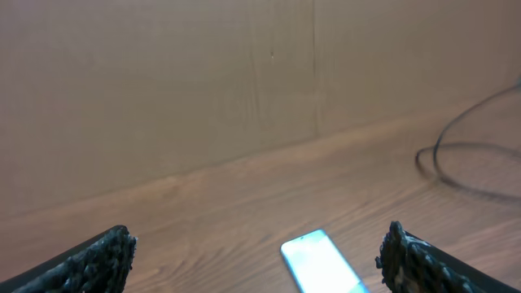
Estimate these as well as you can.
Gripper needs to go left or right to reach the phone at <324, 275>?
right
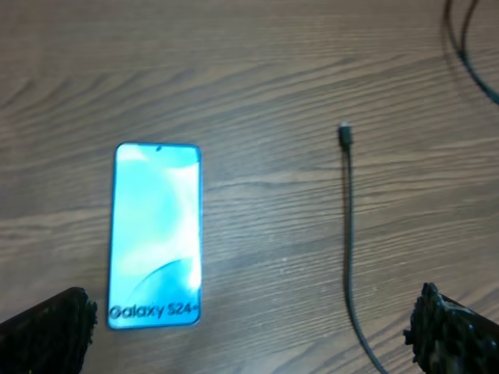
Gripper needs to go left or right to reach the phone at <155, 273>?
left
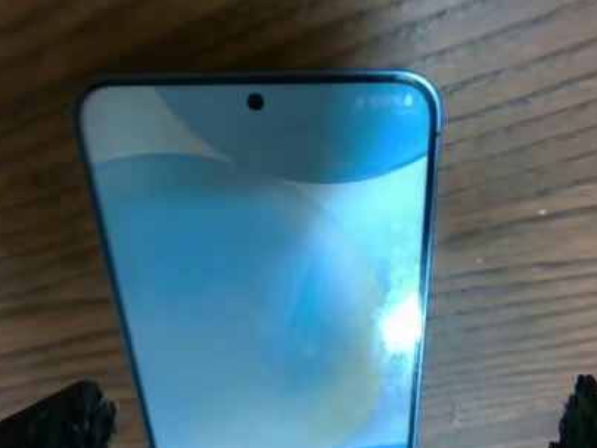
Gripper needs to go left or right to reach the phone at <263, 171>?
left
